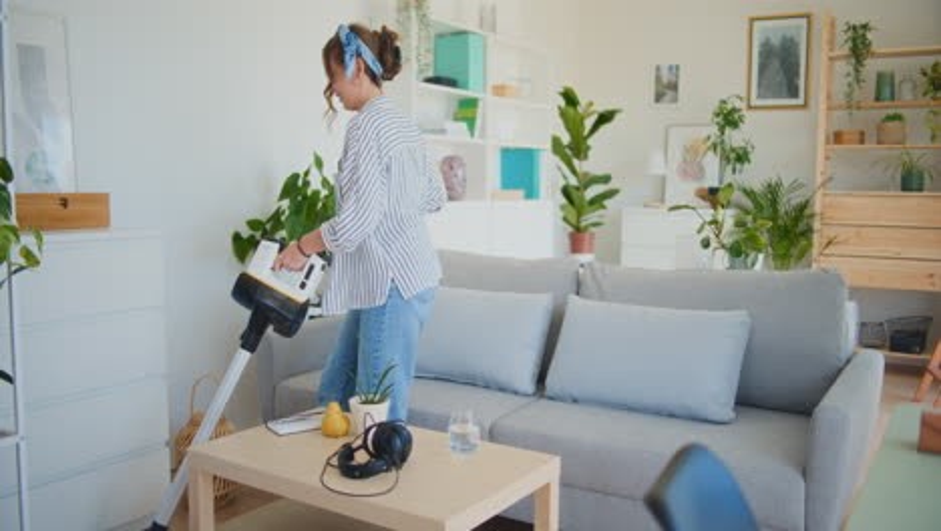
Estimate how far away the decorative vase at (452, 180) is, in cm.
470.5
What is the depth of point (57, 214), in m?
2.58
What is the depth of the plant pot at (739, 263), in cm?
355.3
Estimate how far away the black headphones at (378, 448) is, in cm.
197.7
